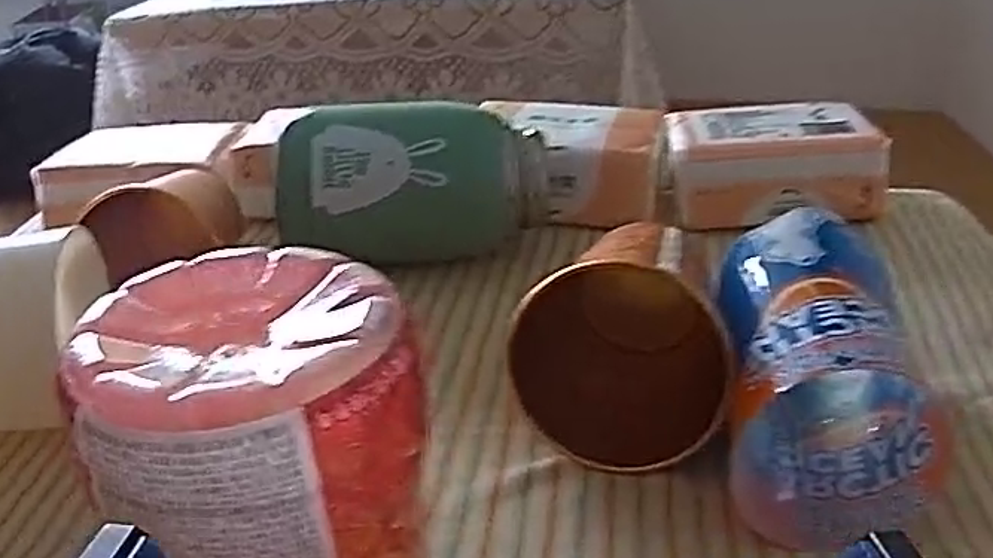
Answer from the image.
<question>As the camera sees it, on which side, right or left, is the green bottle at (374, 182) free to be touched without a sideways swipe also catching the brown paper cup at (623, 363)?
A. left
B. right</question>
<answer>A</answer>
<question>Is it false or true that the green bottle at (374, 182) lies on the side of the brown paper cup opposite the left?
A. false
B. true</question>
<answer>A</answer>
